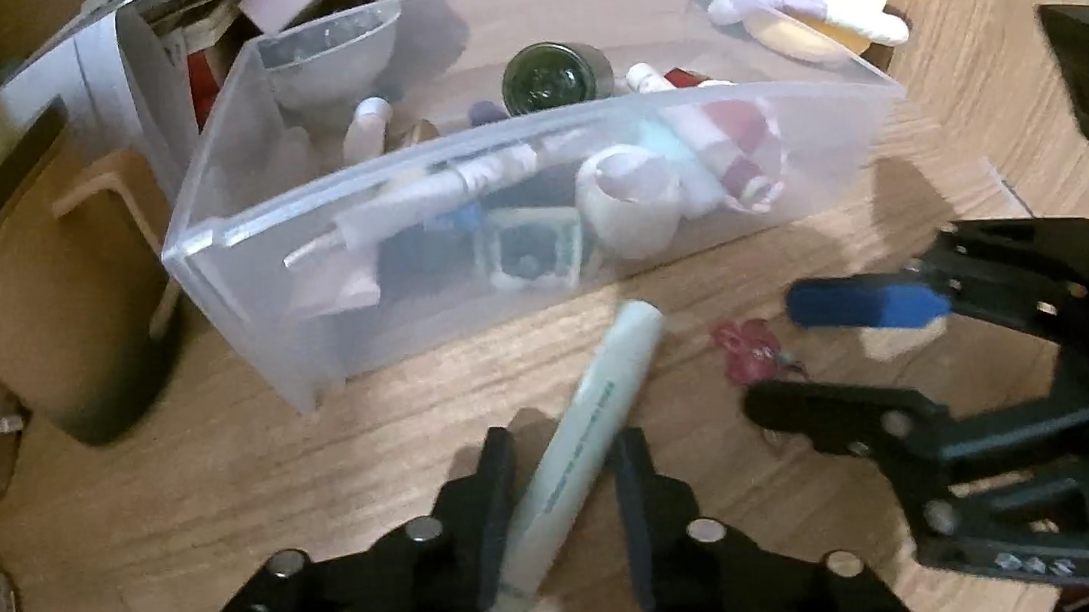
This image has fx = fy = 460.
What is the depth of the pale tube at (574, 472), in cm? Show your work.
Real size ~ 1.5 cm
Endpoints: (542, 457), (593, 482)
Size in pixels = sqrt((593 - 542)**2 + (482 - 457)**2) = 57 px
Depth = focal length * real size / size in pixels = 460 * 1.5 / 57 = 12.1 cm
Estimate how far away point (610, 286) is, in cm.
16.5
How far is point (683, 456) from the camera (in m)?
0.129
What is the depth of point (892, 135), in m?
0.256
